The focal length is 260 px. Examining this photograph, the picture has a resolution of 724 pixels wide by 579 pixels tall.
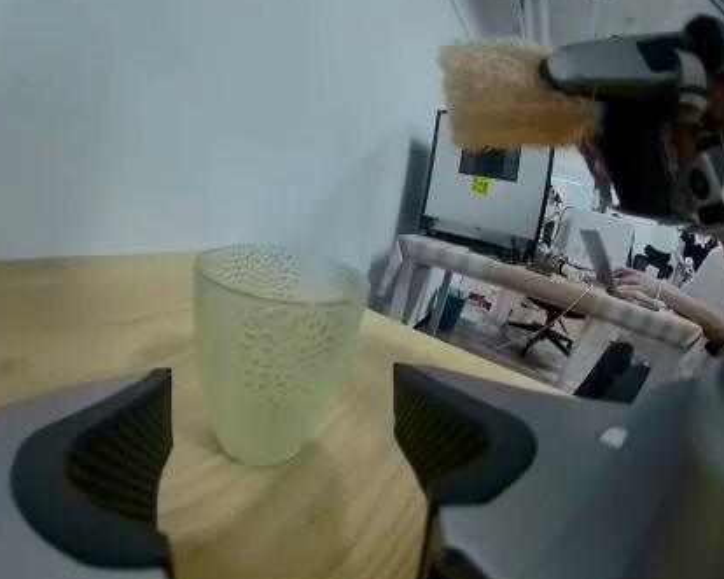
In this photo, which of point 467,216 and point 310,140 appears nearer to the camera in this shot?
point 310,140

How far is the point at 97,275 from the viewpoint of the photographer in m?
0.225

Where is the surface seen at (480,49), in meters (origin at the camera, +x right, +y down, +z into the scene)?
(0.079, -0.131, 0.116)

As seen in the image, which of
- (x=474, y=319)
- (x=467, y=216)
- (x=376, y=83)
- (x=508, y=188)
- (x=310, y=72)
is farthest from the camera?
(x=474, y=319)

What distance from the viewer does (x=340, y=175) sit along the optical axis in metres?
0.684

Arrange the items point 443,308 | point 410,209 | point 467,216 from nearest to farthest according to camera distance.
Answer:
point 467,216
point 410,209
point 443,308

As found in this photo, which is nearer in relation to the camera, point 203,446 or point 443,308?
point 203,446

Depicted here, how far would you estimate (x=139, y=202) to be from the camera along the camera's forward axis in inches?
11.39

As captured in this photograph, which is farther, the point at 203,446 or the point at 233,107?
the point at 233,107

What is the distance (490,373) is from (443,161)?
2.859 ft

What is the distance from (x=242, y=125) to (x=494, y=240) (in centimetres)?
89.4

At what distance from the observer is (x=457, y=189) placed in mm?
925

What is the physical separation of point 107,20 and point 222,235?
416 millimetres

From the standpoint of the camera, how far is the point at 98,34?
0.130 m

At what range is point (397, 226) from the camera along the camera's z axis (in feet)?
3.647

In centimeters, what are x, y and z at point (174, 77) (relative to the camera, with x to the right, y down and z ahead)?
(-27.2, -32.3, 25.2)

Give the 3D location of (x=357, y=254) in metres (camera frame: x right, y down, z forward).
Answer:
(-0.013, -0.117, 0.897)

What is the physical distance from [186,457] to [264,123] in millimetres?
536

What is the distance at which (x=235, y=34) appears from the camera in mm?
296

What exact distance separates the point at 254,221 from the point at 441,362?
1.411 ft

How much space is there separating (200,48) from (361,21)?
21.46 inches

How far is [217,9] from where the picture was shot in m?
0.247

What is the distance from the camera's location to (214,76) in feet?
0.995
